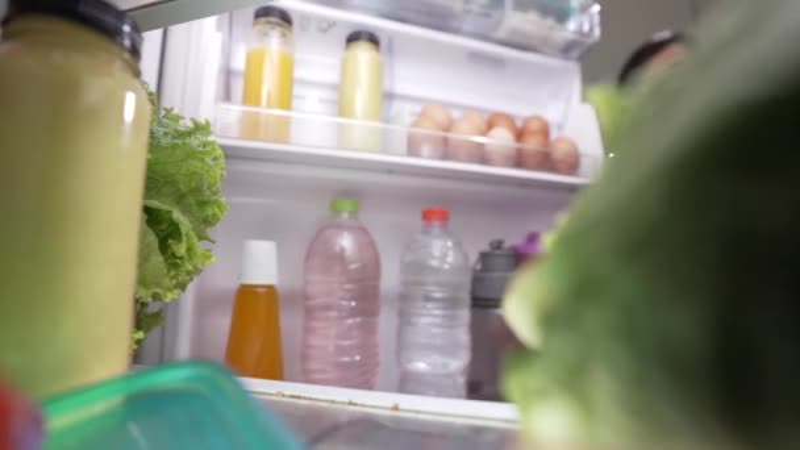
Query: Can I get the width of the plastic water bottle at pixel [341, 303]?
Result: 0.102 m wide.
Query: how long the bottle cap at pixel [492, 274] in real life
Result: It's about 0.089 m long.
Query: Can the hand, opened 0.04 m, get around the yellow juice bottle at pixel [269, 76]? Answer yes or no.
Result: no
